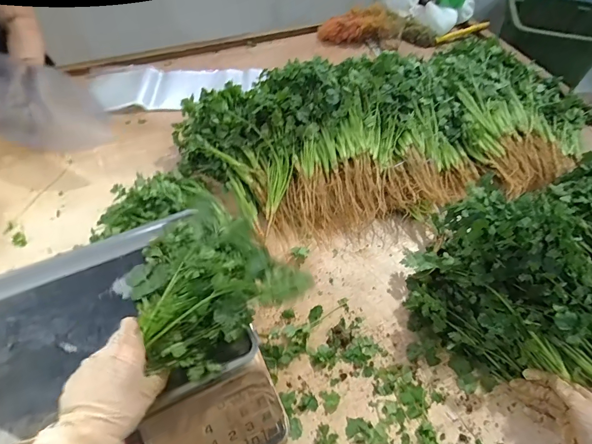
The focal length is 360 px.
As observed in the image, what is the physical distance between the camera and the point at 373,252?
2.128 ft

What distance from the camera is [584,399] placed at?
0.41m

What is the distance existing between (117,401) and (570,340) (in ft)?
1.69

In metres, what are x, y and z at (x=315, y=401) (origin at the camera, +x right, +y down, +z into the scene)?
(0.029, 0.252, 0.500)

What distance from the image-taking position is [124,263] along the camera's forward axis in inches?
20.25

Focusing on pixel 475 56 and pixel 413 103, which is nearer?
pixel 413 103

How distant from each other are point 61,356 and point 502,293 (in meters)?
0.58

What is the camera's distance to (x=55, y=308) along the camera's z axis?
1.587 feet

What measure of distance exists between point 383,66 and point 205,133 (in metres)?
0.40

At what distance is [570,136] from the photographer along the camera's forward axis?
2.680 feet

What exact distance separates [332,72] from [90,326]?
62.7cm

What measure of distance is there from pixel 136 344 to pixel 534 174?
0.76m

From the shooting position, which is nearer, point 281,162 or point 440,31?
point 281,162

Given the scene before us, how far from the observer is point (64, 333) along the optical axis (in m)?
0.46

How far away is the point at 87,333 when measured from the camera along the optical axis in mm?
460

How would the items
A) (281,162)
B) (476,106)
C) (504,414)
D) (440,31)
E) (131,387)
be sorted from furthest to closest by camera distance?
(440,31), (476,106), (281,162), (504,414), (131,387)

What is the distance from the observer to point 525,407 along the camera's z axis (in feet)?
1.60

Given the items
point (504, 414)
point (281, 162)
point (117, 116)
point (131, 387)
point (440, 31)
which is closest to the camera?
point (131, 387)

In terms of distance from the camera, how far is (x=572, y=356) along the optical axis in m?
0.47

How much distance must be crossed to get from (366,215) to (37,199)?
648 mm

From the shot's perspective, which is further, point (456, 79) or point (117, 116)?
point (117, 116)

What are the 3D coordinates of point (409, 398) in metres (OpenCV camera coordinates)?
(0.162, 0.250, 0.499)

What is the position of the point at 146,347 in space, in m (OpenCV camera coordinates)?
(-0.155, 0.131, 0.381)
